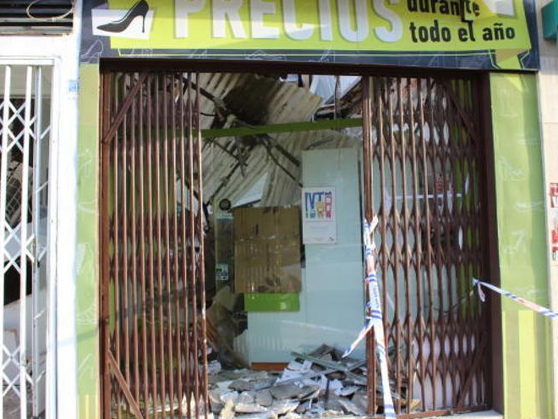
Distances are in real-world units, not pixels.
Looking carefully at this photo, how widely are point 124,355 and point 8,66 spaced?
250 centimetres

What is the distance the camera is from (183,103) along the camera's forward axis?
4.31 m

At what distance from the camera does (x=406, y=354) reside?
4520 millimetres

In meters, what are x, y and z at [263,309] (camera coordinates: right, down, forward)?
(-0.19, 1.20, 6.18)

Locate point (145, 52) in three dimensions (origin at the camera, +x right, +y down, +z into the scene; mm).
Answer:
(-1062, -1246, 4062)

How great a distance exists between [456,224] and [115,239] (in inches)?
116

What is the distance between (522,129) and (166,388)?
3770mm

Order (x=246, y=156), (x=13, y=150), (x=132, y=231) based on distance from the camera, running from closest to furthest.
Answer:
(x=132, y=231) → (x=13, y=150) → (x=246, y=156)

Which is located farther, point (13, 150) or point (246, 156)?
point (246, 156)

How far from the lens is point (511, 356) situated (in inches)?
174

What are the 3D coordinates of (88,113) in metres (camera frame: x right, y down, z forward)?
(-1.52, -0.76, 4.04)

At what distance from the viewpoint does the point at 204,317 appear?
13.9ft

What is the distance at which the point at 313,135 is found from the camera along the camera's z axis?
6.46m

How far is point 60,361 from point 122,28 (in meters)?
2.65

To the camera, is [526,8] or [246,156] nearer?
[526,8]

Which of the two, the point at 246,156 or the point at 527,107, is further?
the point at 246,156

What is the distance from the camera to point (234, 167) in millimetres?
6625

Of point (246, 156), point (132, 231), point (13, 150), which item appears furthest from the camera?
point (246, 156)

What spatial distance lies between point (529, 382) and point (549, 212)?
146cm

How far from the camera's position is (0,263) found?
3.90m

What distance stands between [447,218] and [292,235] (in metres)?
2.13

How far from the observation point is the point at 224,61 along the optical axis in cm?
419

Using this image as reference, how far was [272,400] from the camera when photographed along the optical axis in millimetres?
4738
